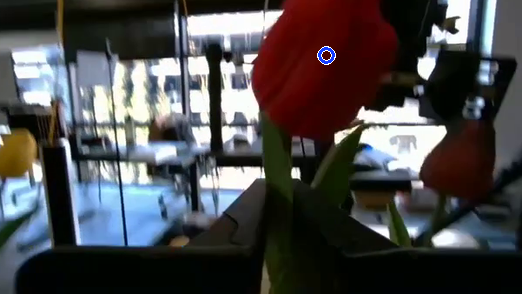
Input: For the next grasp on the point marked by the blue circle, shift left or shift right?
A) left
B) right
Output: B
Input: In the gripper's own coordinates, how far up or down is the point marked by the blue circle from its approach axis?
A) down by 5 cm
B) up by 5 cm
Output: B
